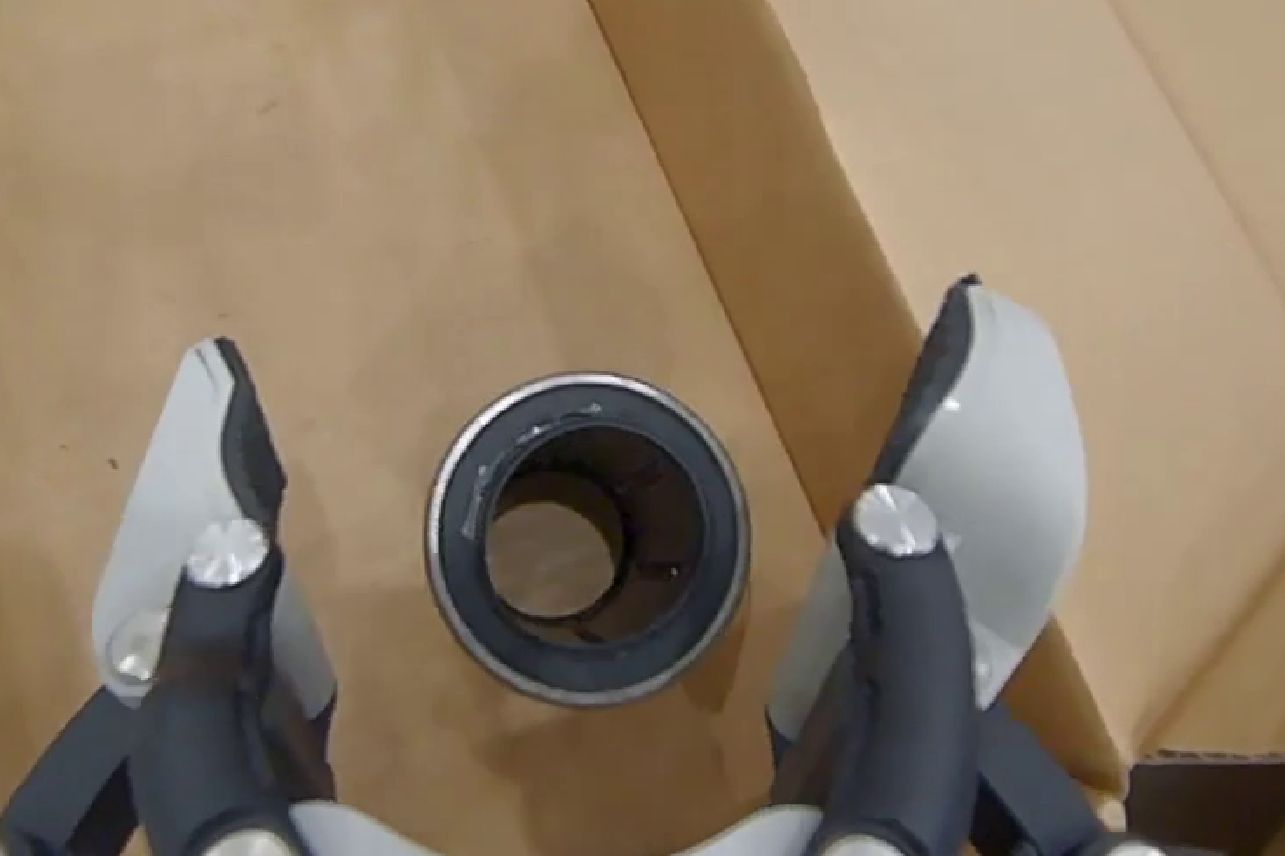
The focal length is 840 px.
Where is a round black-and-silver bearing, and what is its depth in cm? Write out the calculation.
Location: (541, 443)
Opposite edges: (587, 373), (587, 705)
Size in the image = 705 - 373 = 332 px
True size: about 5.1 cm
Distance = focal length * true size / size in the image = 840 * 5.1 / 332 = 12.9 cm
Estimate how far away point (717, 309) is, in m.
0.218
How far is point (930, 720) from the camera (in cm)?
7.1
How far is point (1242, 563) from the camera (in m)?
0.175
